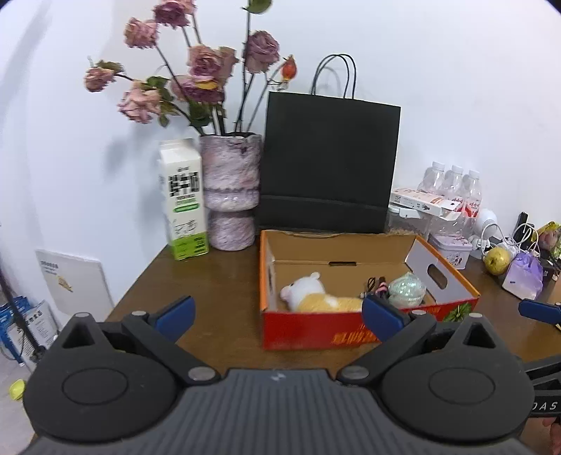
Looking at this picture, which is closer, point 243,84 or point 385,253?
point 243,84

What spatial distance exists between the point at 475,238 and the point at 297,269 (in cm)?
51.0

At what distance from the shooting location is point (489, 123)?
479mm

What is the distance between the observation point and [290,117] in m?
0.44

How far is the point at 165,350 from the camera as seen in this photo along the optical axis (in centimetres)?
6.8

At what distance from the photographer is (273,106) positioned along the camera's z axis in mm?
433

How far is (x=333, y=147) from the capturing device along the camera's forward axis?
1.485ft

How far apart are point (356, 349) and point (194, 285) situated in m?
0.28

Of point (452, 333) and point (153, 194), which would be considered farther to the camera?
point (153, 194)

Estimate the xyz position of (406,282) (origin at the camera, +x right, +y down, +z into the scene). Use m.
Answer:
(0.196, 0.076, 0.363)

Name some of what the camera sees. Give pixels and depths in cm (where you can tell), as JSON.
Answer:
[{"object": "plush toy", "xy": [315, 295], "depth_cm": 32.7}, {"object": "dark cable", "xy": [377, 283]}, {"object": "worktop", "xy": [224, 280], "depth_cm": 44.8}, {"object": "shiny wrapped ball", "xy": [406, 288], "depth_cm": 35.5}]

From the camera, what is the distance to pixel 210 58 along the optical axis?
0.990 feet

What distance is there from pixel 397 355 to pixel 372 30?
639 millimetres

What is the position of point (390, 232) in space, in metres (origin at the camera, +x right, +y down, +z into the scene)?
(0.232, -0.002, 0.511)

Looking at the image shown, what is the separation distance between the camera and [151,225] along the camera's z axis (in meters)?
0.66

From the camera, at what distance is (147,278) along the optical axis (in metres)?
0.43

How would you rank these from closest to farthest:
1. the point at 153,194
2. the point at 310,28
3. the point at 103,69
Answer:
the point at 103,69 < the point at 310,28 < the point at 153,194

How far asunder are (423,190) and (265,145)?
382mm
